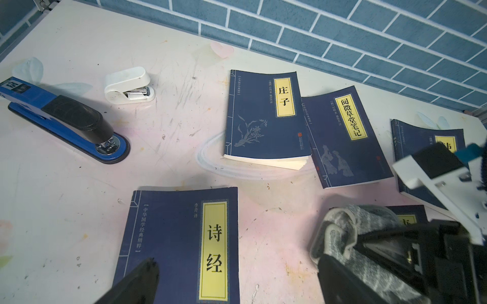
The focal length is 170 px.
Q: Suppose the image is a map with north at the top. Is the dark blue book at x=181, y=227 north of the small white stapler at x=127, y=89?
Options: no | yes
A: no
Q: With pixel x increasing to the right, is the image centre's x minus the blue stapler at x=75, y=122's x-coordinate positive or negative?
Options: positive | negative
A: positive
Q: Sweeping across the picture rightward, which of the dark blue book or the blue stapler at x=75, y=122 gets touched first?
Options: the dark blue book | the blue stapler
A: the blue stapler
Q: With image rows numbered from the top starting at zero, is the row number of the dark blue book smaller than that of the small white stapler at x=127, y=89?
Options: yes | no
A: no
